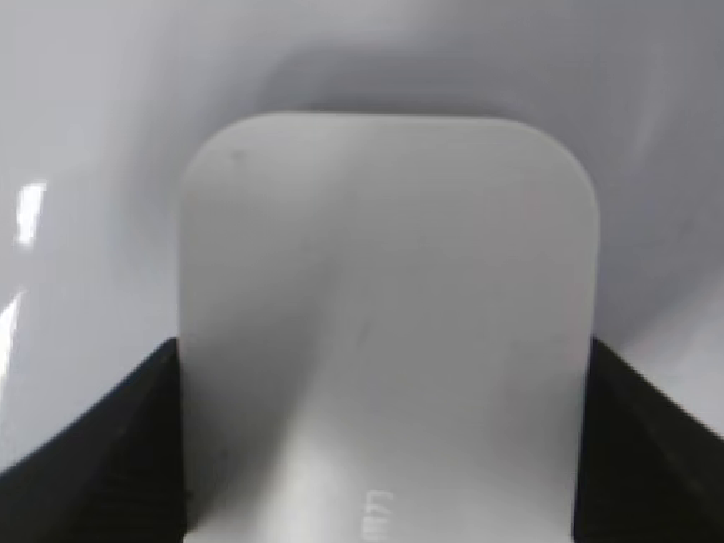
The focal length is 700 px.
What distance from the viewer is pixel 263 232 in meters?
0.098

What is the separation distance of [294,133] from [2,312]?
0.303ft

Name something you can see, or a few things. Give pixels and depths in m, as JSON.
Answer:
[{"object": "eraser", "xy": [386, 346], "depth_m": 0.101}]

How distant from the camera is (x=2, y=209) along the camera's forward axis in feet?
0.478

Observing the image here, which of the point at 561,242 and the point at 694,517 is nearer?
the point at 694,517

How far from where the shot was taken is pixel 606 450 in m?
0.097

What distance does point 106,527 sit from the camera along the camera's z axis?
78 mm

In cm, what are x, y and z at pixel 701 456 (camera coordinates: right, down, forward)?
(4.0, 2.1, 8.2)

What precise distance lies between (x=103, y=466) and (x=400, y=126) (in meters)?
0.055

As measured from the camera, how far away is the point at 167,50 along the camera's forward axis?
130mm

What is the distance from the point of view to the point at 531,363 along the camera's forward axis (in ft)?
0.332

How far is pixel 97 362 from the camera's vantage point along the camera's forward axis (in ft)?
0.505

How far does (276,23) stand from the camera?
127mm

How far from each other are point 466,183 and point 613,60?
52mm

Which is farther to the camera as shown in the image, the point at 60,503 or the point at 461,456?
the point at 461,456

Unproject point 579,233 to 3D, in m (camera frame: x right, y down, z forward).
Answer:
(0.030, -0.005, 0.097)

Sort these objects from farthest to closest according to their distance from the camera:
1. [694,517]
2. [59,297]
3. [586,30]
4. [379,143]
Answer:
1. [59,297]
2. [586,30]
3. [379,143]
4. [694,517]

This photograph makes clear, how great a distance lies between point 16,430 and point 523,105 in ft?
0.429
